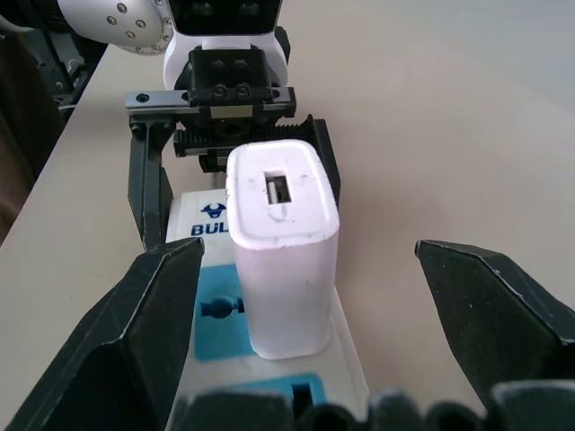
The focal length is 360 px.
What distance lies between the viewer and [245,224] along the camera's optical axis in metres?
0.080

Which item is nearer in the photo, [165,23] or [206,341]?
[206,341]

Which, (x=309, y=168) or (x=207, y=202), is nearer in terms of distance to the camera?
(x=309, y=168)

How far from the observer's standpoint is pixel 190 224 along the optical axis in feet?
0.447

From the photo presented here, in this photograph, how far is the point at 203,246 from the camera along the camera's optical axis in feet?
0.371

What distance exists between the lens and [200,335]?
0.348 ft

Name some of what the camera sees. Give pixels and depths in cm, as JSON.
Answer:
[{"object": "white charger", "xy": [284, 260], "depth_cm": 8.0}]

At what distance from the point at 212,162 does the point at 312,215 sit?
0.375 feet

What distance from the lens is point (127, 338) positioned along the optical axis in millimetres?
58

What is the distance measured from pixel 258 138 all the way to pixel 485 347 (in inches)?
5.23

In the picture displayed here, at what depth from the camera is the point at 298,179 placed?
93 mm

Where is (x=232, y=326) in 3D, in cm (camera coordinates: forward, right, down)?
(10.8, -1.6, 3.4)

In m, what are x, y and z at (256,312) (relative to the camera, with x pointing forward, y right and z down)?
(0.090, -0.007, 0.025)

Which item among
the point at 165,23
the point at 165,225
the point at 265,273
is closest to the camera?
the point at 265,273

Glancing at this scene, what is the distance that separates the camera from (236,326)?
108 mm

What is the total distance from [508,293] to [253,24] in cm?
15.4

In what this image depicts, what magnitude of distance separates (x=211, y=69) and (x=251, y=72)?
0.018 metres

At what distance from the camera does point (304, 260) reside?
0.081 m
